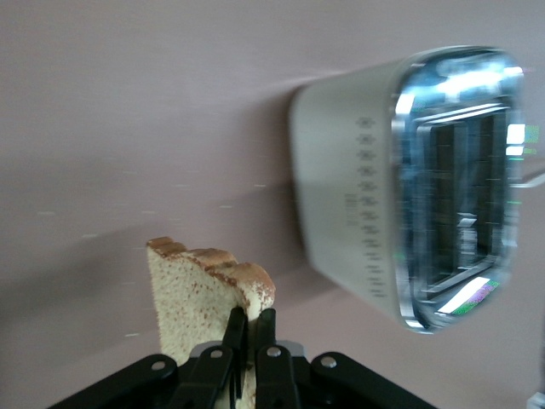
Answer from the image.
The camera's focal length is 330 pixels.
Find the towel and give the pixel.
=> Not in the image
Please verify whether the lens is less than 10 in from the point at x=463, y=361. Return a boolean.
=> False
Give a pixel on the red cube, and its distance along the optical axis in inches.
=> Not in the image
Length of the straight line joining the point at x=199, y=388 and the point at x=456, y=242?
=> 11.0 in
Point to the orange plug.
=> Orange plug not visible
